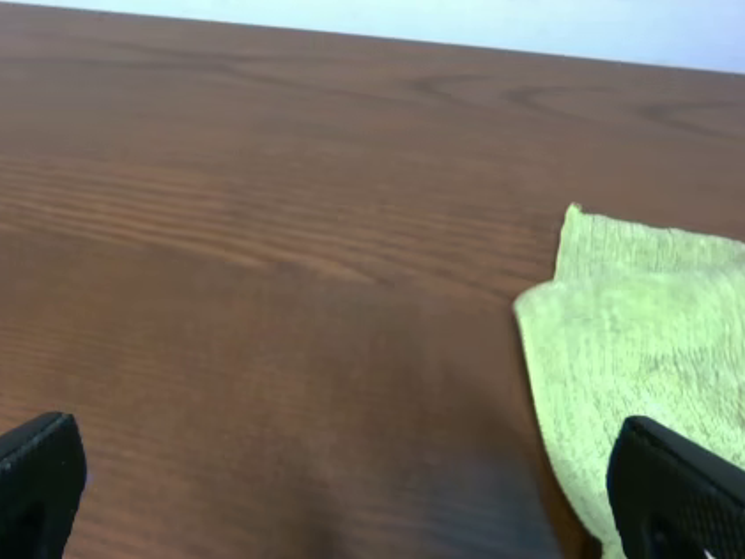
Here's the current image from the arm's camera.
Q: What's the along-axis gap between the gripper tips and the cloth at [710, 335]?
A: 17.4 centimeters
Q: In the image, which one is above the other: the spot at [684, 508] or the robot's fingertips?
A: the robot's fingertips
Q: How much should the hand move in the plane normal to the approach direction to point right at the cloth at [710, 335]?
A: 19.1 centimeters to the right, then 10.2 centimeters down
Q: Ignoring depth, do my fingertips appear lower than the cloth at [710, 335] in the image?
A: yes
